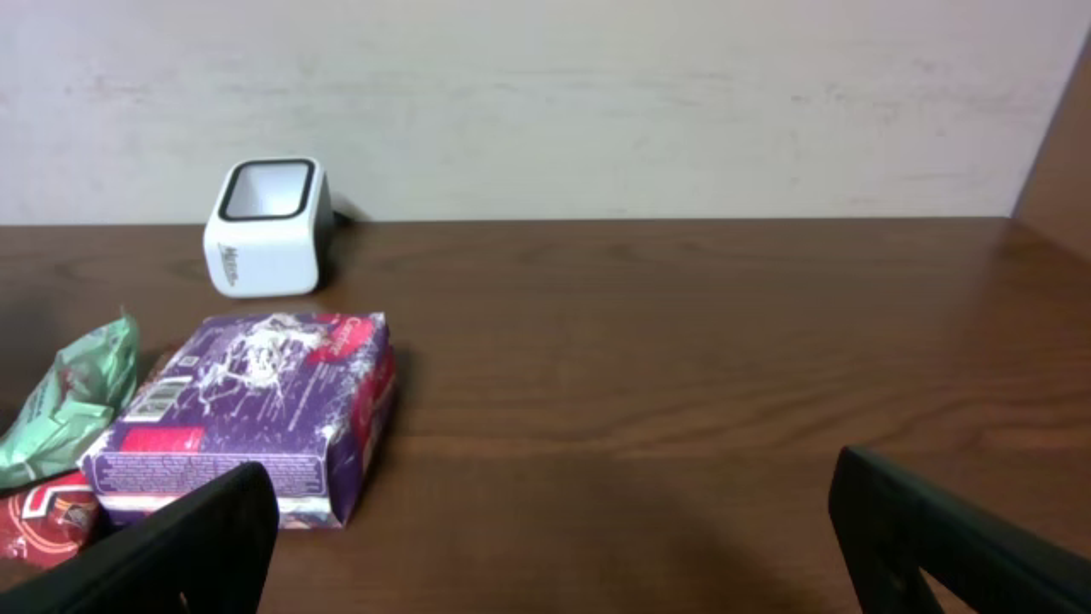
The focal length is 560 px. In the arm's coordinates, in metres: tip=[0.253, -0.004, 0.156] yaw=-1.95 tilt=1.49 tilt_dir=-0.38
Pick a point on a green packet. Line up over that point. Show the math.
Green packet: at (80, 393)
Spot straight below the gripper: below the picture
Error right in the picture ≈ -0.266 m
Error up in the picture ≈ 0.180 m
Picture right, in the arm's axes = (cos(yaw), sin(yaw)) = (cos(-1.95), sin(-1.95)) = (-0.370, -0.929)
Picture up, in the arm's axes = (-sin(yaw), cos(yaw)) = (0.929, -0.370)
Move = error right · picture right + error up · picture up = -0.266 · (-0.370, -0.929) + 0.180 · (0.929, -0.370) = (0.266, 0.181) m
Goal = tip + move = (0.253, -0.004) + (0.266, 0.181) = (0.519, 0.177) m
Distance to move = √(0.266² + 0.181²) = 0.322 m
Lined up before the move (within 0.02 m)? 0.322 ≥ 0.02, so no
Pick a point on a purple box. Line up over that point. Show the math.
Purple box: at (270, 393)
Spot straight below the gripper: below the picture
Error right in the picture ≈ -0.139 m
Error up in the picture ≈ 0.154 m
Picture right, in the arm's axes = (cos(yaw), sin(yaw)) = (cos(-1.95), sin(-1.95)) = (-0.370, -0.929)
Picture up, in the arm's axes = (-sin(yaw), cos(yaw)) = (0.929, -0.370)
Move = error right · picture right + error up · picture up = -0.139 · (-0.370, -0.929) + 0.154 · (0.929, -0.370) = (0.194, 0.072) m
Goal = tip + move = (0.253, -0.004) + (0.194, 0.072) = (0.447, 0.068) m
Distance to move = √(0.194² + 0.072²) = 0.207 m
Lined up before the move (within 0.02 m)? 0.207 ≥ 0.02, so no
